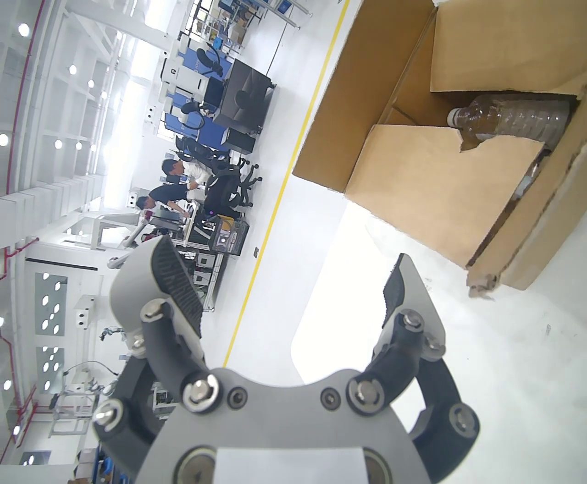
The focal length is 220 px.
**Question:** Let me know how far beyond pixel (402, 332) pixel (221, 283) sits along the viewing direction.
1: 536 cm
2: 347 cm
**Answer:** 2

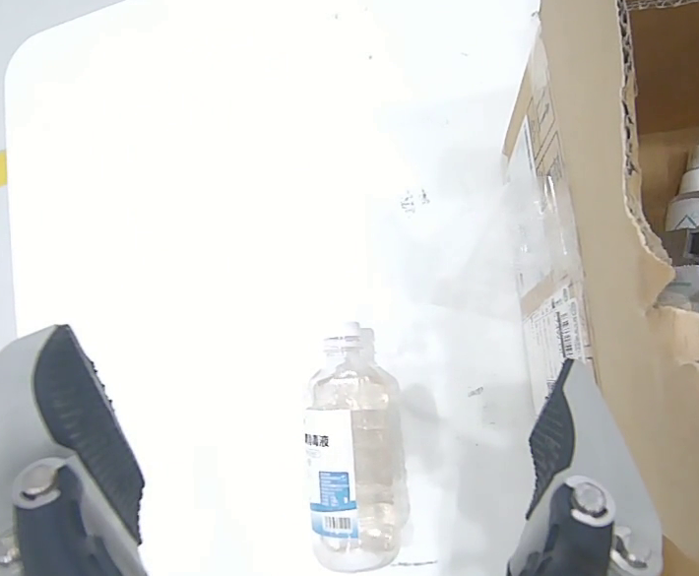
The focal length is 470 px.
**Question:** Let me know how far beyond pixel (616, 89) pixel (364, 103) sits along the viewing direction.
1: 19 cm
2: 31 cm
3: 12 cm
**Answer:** 2

